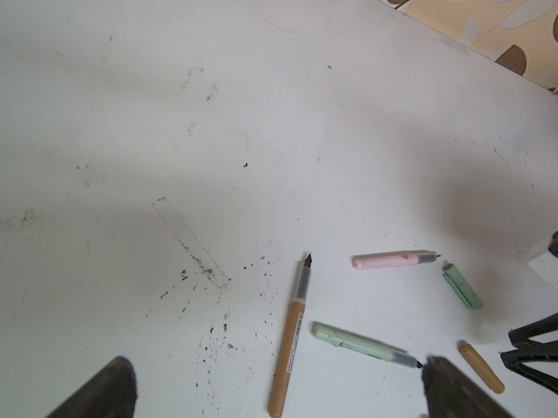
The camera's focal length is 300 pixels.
Nudge the pink pen at (415, 257) a little leftward in the picture: are the tan-brown pen at (297, 304) and the pink pen at (415, 257) then further apart or closer together?
Answer: closer together
A scan reads the image's pixels row by row starting from the top. Which does it reach first, the sage green pen at (339, 337) or the pink pen at (415, 257)?
Answer: the pink pen
If a printed copy of the photo were rotated by 180 degrees once, where would the pink pen at (415, 257) be, left or right?
Answer: left
